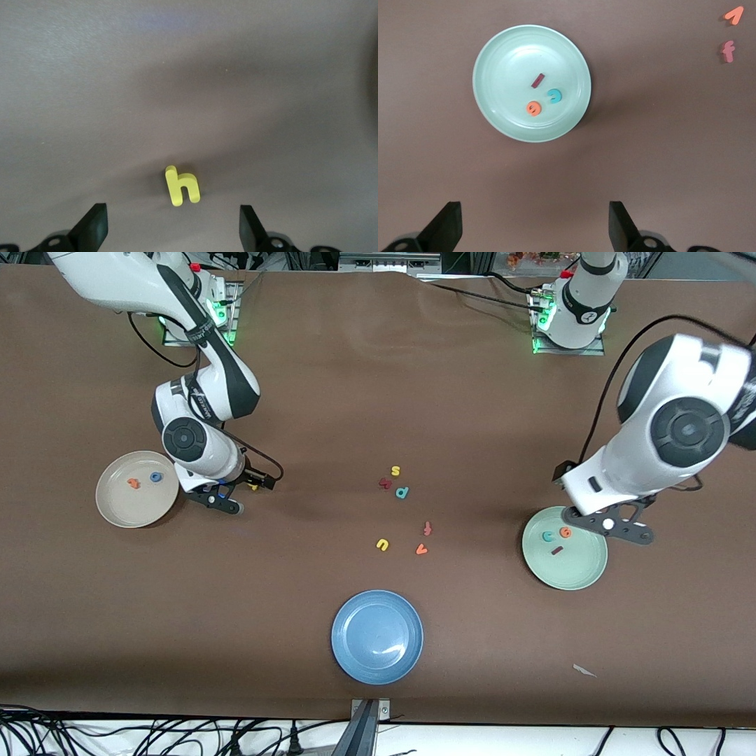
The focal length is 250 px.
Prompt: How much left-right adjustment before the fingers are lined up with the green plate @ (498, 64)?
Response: Left 80 millimeters.

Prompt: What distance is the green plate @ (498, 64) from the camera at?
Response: Roughly 422 millimeters.

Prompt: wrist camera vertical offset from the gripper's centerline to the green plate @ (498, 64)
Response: Up 121 millimeters.

